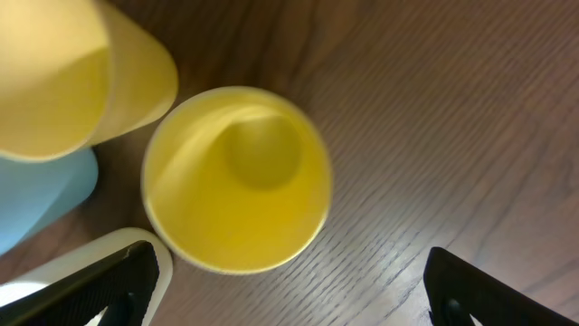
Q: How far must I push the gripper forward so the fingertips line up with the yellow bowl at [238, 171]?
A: The gripper's remaining advance to be level with the yellow bowl at [238, 171] is 107 mm.
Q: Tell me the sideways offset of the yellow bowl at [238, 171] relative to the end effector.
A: Seen from the wrist camera, the yellow bowl at [238, 171] is offset from the fingertips by 34 mm to the left.
